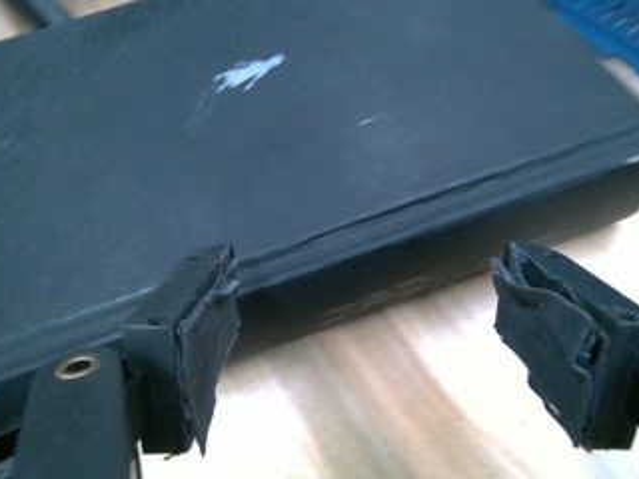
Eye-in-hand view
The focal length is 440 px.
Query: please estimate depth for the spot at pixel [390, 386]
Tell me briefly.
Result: The spot at pixel [390, 386] sits about 128 millimeters away.
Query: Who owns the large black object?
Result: Can't tell from the photo.
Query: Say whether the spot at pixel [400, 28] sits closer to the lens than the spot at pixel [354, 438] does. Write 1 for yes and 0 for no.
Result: 0
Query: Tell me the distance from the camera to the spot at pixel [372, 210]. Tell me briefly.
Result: Looks like 115 millimeters.
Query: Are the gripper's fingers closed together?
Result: No, there is a wide gap between them.
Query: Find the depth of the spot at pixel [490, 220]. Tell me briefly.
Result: Estimated at 115 millimeters.
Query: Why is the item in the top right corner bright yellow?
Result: The item in the top right corner is blue, not yellow.
